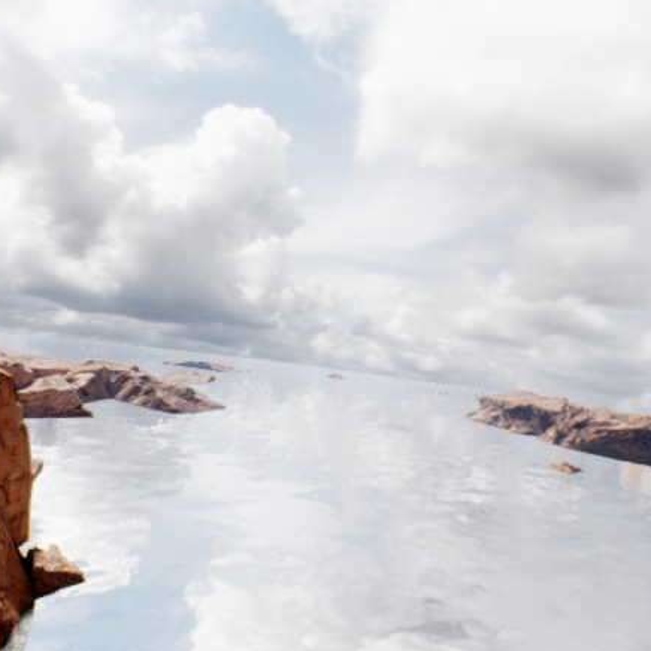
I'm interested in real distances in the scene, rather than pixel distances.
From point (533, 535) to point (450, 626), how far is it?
125 feet

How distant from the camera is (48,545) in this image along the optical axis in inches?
2071

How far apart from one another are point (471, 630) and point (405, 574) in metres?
11.1

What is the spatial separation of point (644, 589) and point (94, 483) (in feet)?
257

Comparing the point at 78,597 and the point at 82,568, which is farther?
the point at 82,568

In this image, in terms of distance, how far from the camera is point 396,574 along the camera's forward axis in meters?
61.0

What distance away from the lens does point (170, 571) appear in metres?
52.0

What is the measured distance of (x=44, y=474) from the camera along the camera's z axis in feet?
245

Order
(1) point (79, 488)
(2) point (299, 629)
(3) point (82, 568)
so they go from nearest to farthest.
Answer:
1. (2) point (299, 629)
2. (3) point (82, 568)
3. (1) point (79, 488)

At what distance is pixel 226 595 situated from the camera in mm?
49448

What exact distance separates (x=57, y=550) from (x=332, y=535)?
1405 inches

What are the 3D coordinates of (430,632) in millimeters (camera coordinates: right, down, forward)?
(9666, 29615, 49672)

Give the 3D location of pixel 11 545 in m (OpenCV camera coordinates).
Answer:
(-29.62, 20.62, 42.66)

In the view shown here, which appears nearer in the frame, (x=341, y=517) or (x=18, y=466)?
(x=18, y=466)

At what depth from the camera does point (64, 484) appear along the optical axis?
71.7 metres

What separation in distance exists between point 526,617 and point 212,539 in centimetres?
3637

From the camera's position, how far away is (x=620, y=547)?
277 ft

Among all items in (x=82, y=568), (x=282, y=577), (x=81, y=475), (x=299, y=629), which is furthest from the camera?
(x=81, y=475)

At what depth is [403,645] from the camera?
46628mm

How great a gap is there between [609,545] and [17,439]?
291 ft

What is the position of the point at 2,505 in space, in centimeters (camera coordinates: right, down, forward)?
(-3418, 1893, 4755)

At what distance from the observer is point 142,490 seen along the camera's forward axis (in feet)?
245
